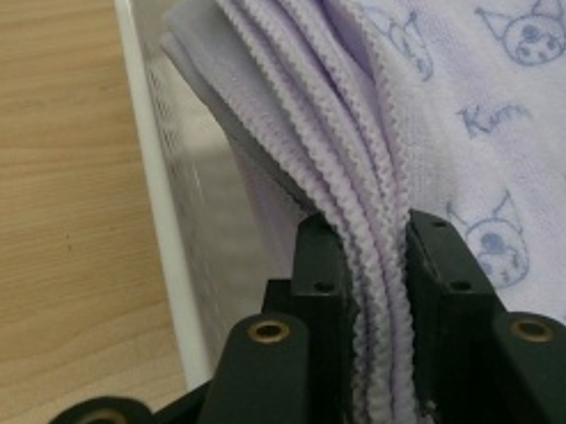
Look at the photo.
pixel (28,120) z distance from camera: 266 millimeters
pixel (24,108) z distance from camera: 271 millimeters
pixel (166,315) z distance from camera: 203 millimeters
pixel (464,386) z distance from camera: 78 millimeters
pixel (115,159) z distance from camera: 250 millimeters
